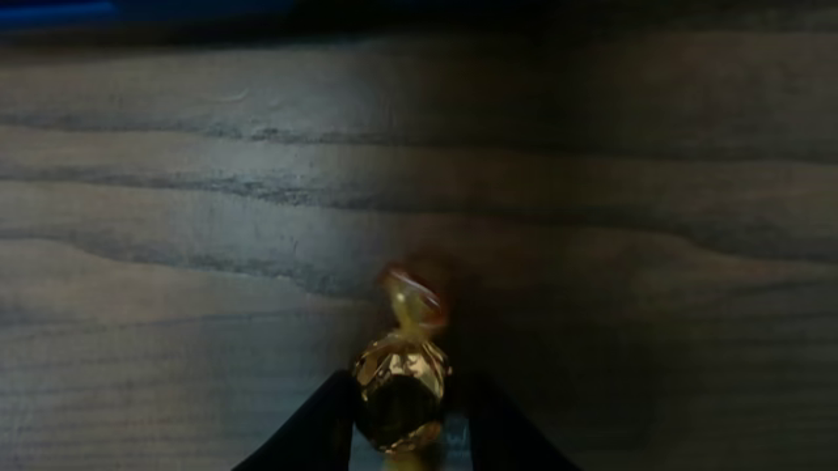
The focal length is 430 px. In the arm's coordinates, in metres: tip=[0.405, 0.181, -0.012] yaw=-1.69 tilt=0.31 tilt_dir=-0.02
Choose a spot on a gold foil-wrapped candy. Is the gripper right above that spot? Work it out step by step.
Gold foil-wrapped candy: pixel (402, 368)
Going straight down, the gripper lands at: (417, 371)
Gap right in the picture ≈ -0.003 m
Gap up in the picture ≈ 0.008 m
Picture right, in the arm's axes = (cos(yaw), sin(yaw)) = (cos(-1.69), sin(-1.69)) = (-0.119, -0.993)
Picture up, in the arm's axes = (-sin(yaw), cos(yaw)) = (0.993, -0.119)
Move = gap right × picture right + gap up × picture up = -0.003 × (-0.119, -0.993) + 0.008 × (0.993, -0.119) = (0.008, 0.002) m
Target = tip + move = (0.405, 0.181) + (0.008, 0.002) = (0.413, 0.183) m
Length of the move = √(0.008² + 0.002²) = 0.008 m
Lined up (within 0.02 m)? 0.008 < 0.02, so yes
